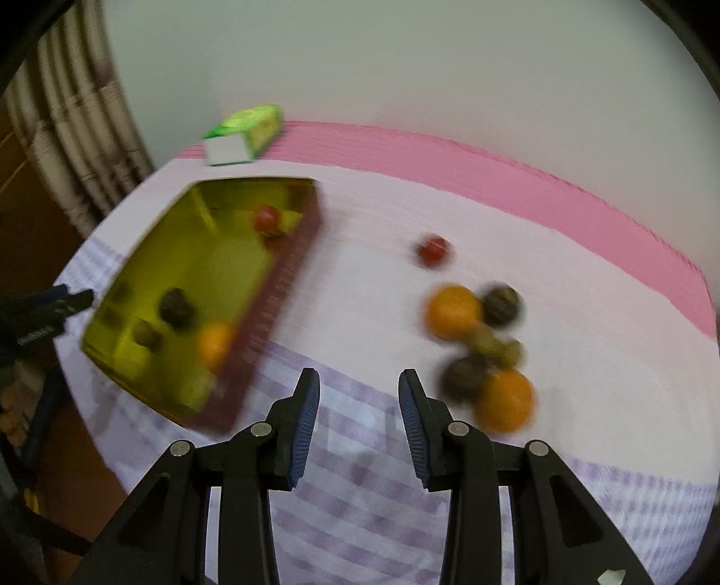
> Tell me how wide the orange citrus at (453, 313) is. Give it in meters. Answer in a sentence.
I'd put it at 0.038 m.
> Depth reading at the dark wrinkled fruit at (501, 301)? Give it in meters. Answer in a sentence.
The camera is 0.190 m from the dark wrinkled fruit at (501, 301).
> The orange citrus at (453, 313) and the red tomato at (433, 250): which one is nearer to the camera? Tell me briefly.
Closer: the orange citrus
